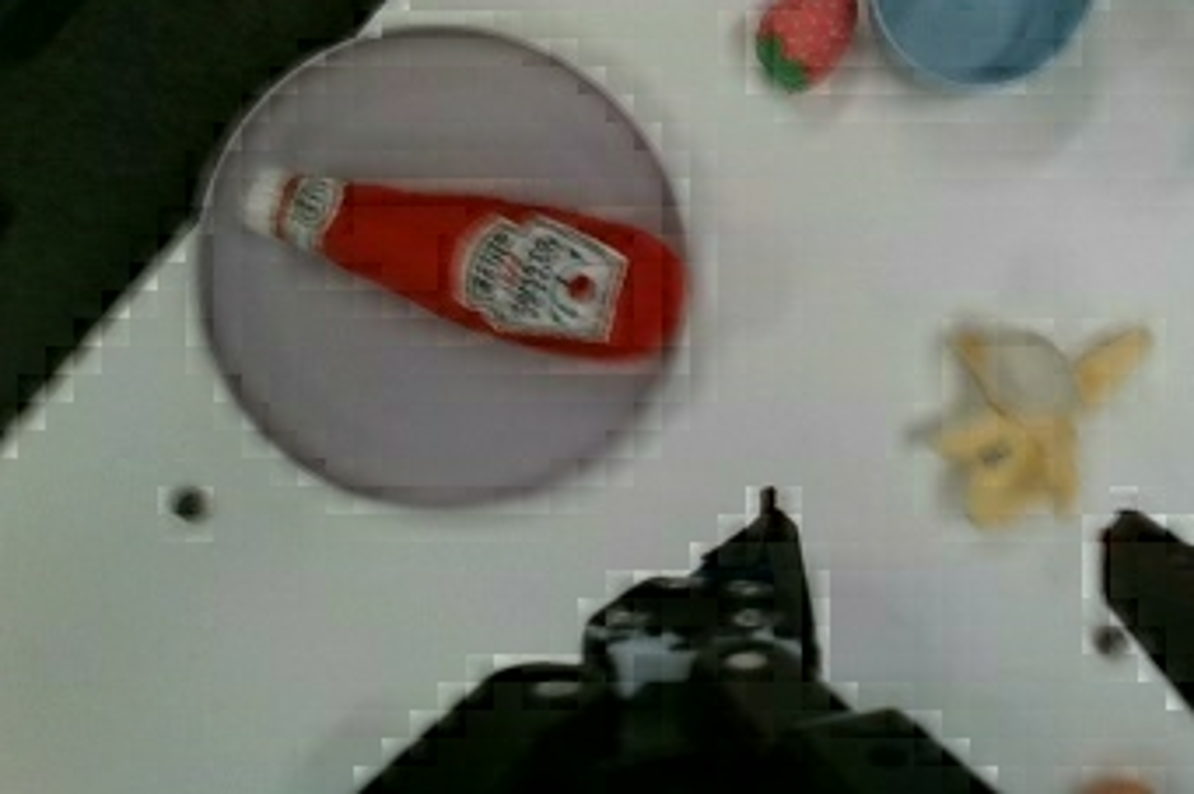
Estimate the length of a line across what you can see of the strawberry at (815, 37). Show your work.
Real size ≈ 4.3 cm
Endpoints: (779, 1), (838, 61)
Size in pixels = √((838 - 779)² + (61 - 1)²) = 84 px
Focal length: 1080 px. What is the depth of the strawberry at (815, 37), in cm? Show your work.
Distance = focal length × real size / size in pixels = 1080 × 4.3 / 84 = 55.3 cm
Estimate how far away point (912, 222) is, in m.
0.567
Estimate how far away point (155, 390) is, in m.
0.563
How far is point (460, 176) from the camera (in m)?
0.566
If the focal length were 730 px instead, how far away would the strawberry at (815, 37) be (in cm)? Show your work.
Distance = focal length × real size / size in pixels = 730 × 4.3 / 84 = 37.4 cm
